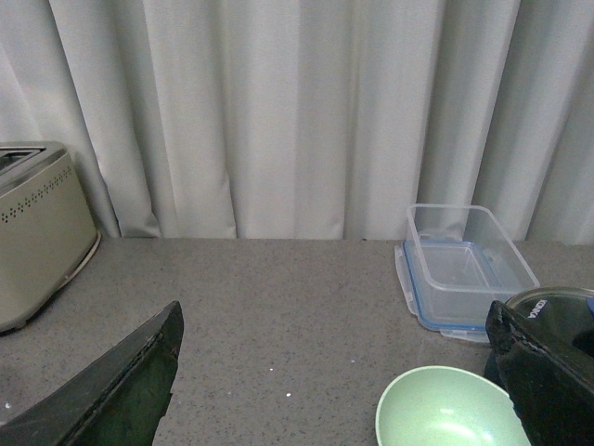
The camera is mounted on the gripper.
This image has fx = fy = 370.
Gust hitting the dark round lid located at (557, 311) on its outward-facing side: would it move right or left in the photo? left
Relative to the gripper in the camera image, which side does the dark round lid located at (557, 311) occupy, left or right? right
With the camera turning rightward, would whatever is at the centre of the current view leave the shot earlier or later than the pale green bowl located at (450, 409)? earlier
